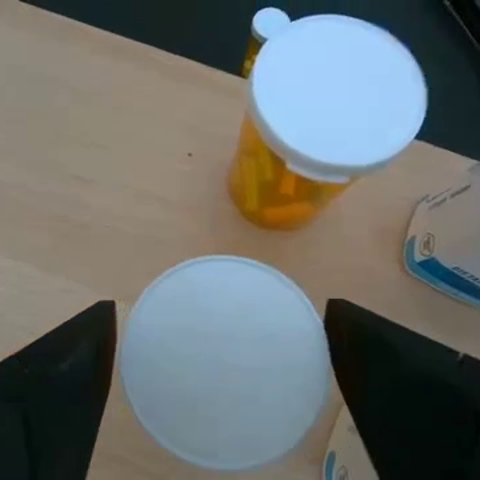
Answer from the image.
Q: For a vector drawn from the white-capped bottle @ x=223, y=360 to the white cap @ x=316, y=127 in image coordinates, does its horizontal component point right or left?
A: right
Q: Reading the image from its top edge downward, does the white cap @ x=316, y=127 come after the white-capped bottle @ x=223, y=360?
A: no
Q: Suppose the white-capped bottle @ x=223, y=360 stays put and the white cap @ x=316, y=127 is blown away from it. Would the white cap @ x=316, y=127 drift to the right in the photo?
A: yes
